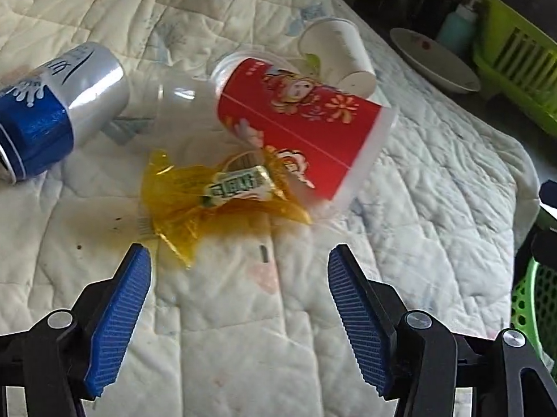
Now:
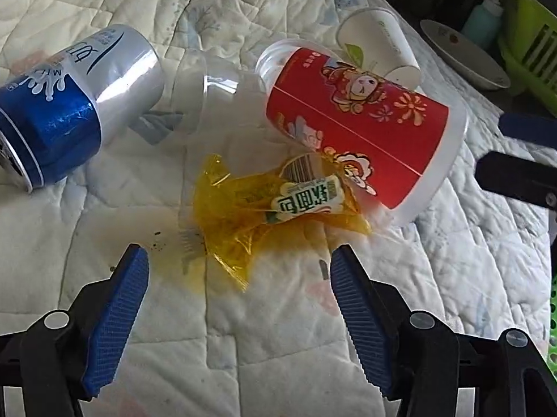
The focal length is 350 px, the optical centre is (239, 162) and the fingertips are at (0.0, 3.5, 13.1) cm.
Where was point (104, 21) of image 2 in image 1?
[83, 37]
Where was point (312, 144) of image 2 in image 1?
[256, 143]
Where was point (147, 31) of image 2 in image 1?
[120, 46]
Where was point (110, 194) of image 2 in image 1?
[81, 186]
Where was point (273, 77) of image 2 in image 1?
[223, 85]
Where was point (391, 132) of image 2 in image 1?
[322, 130]
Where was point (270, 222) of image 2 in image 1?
[207, 207]
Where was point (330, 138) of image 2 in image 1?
[270, 137]
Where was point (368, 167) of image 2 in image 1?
[304, 162]
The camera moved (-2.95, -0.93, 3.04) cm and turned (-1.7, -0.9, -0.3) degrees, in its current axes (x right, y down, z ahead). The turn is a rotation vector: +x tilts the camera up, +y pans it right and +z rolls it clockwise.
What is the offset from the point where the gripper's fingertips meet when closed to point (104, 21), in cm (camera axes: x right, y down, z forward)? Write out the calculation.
In image 1: (83, 37)
Lens distortion: too large to triangulate
Depth ~ 26.1 cm
Right of the camera ~ -11.3 cm
Down from the camera ~ -11.8 cm
Offset = (right, down, depth) - fingertips = (-11.3, -11.8, 26.1) - (0.0, 3.5, 13.1) = (-11.3, -15.3, 13.0) cm
Is that point where the fingertips would close? no
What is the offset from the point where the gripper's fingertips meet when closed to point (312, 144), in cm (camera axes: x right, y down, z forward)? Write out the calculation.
In image 1: (256, 143)
Lens distortion: small
Without the rotation = (256, 143) rotated by (1.7, 0.9, 0.3) degrees = (262, 133)
Disparity in x = 262 - 312 = -50 px
Pixels from centre = 262 - 239 = 23 px
Depth = (focal length * move right - pixels from centre * move ahead) / disparity = (350 * (-2.95) - 23 * 3.04) / (-50) = (-1032.5 - 69.92) / (-50) = -1102.42 / (-50) = 22.0 cm
Right of the camera = (x - centre x) * depth / focal length = (312 - 239) * 22.0 / 350 = 4.6 cm
Down from the camera = (y - centre y) * depth / focal length = (144 - 162) * 22.0 / 350 = -1.1 cm
Offset = (right, down, depth) - fingertips = (4.6, -1.1, 22.0) - (0.0, 3.5, 13.1) = (4.6, -4.6, 8.9) cm
Is that point where the fingertips would close? no
